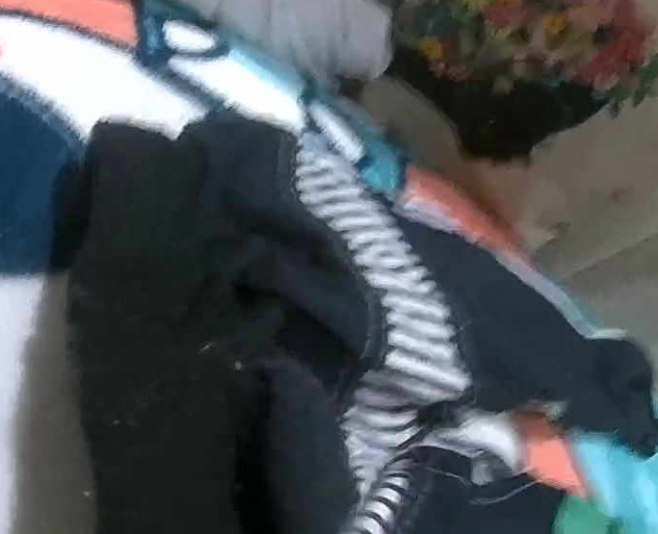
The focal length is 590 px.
Of the spot at (519, 201) and the spot at (47, 525), which one is farther from the camera? The spot at (519, 201).
Which sits further from the lens, the spot at (231, 449) or the spot at (347, 301)? The spot at (347, 301).
how far is it the spot at (21, 344) to the spot at (125, 526)
Give it in inches. Approx. 2.6 inches.
